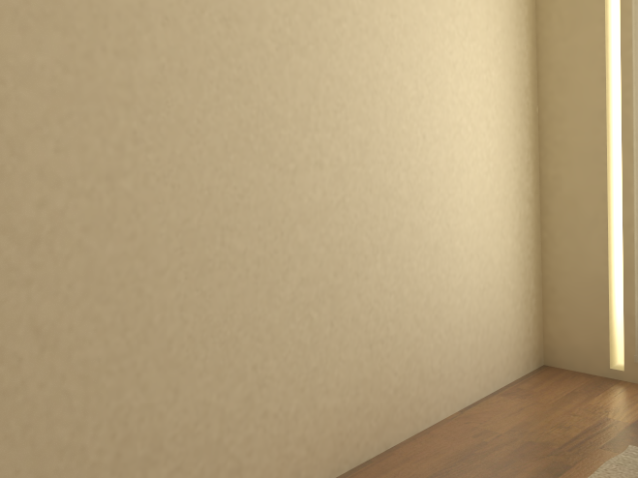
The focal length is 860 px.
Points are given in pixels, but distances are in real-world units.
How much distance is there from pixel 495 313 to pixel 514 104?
40.1 inches

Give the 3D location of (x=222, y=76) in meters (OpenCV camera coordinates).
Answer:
(-0.32, -0.54, 2.80)

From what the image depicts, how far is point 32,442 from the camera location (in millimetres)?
2394

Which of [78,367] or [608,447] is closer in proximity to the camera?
[78,367]

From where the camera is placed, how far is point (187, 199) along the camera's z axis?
274 cm

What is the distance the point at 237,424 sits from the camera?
2987 mm

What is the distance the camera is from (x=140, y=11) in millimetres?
2541

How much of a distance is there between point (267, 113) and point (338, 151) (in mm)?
400

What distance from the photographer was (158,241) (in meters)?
2.66

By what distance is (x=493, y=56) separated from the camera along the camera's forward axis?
403 cm

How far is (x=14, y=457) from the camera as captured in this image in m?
2.36

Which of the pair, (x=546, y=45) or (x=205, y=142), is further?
(x=546, y=45)

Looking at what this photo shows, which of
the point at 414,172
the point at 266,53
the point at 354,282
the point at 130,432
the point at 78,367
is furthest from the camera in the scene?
the point at 414,172

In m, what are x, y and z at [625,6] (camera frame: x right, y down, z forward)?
(1.40, -1.07, 4.00)

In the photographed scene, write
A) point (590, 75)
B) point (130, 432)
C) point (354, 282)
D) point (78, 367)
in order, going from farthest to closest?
point (590, 75) > point (354, 282) > point (130, 432) > point (78, 367)

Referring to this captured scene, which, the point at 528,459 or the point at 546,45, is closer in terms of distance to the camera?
the point at 528,459

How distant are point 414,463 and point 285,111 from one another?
1513 millimetres

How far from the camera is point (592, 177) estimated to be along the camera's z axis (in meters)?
4.25

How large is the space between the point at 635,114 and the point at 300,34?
5.95 ft

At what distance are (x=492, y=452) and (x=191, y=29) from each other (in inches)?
82.3

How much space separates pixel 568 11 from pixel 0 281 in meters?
3.06

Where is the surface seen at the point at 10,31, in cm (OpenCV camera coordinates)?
(-83, -56, 223)

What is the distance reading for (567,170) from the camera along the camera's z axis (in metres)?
4.33
